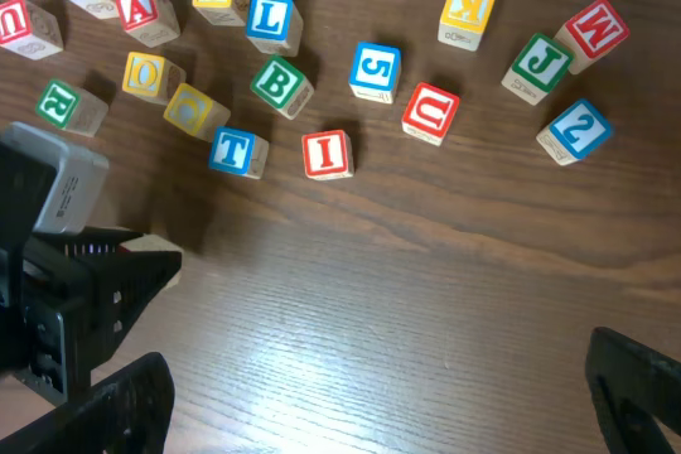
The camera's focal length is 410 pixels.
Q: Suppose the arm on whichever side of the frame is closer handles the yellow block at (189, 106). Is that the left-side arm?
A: yes
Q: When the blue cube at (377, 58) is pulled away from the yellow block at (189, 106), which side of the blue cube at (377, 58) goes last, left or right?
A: left
